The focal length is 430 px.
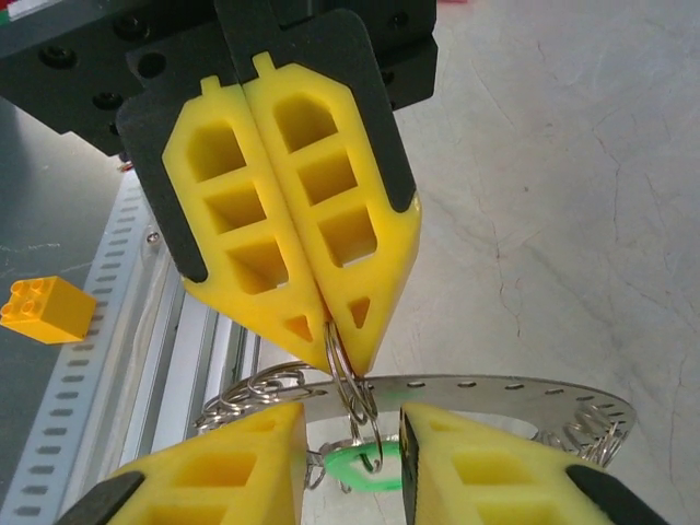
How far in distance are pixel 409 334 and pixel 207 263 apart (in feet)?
0.598

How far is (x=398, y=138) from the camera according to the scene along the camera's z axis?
3.31 inches

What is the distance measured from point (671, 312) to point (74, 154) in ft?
1.610

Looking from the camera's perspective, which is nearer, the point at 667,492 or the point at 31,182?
the point at 667,492

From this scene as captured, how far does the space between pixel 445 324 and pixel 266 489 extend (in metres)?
0.201

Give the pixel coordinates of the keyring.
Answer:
(503, 388)

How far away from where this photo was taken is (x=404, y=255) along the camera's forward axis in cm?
8.7

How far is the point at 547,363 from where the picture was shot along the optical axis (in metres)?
0.226

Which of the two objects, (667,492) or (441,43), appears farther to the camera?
(441,43)

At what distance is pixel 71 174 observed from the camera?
398mm

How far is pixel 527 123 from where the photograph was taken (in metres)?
0.309

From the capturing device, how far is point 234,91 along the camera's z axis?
8.4 cm

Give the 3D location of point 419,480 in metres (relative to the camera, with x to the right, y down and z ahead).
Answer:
(0.012, 0.034, 0.067)

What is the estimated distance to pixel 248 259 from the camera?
0.090 m

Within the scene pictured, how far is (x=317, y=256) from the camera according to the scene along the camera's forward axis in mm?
86

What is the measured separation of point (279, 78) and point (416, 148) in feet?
0.830

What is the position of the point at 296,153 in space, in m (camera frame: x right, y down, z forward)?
(-0.009, -0.021, 0.084)

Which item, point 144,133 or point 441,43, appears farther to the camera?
point 441,43

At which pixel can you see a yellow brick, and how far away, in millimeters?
[44, 308], 269 millimeters
